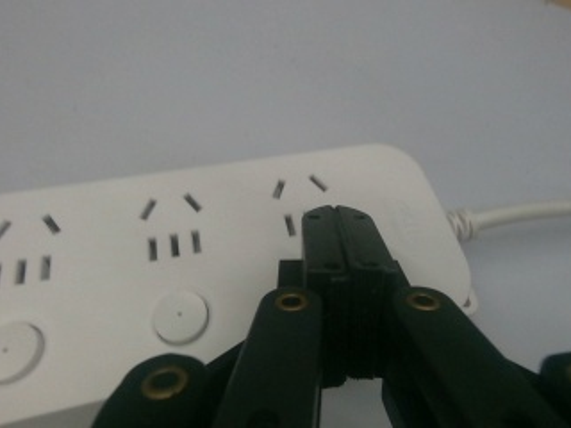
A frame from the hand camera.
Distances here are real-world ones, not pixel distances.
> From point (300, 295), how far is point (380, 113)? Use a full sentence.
The estimated distance from point (380, 113) to point (300, 295) is 158 millimeters.
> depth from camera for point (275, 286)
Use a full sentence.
As far as I can tell, point (275, 286) is 123 millimeters from the camera.
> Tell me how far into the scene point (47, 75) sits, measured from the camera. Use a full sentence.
Point (47, 75) has a depth from the camera of 189 millimeters.
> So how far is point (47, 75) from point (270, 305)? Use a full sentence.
As the crow flies, point (47, 75) to point (270, 305) is 183 millimeters.
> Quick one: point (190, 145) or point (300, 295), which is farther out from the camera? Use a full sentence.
Comparing how far point (300, 295) and point (190, 145) are from the camera, the farther is point (190, 145).
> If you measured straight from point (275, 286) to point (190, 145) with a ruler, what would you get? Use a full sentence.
The actual distance between point (275, 286) and point (190, 145) is close to 90 millimeters.
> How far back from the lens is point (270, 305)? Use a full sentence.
Point (270, 305) sits 72 millimeters from the camera.
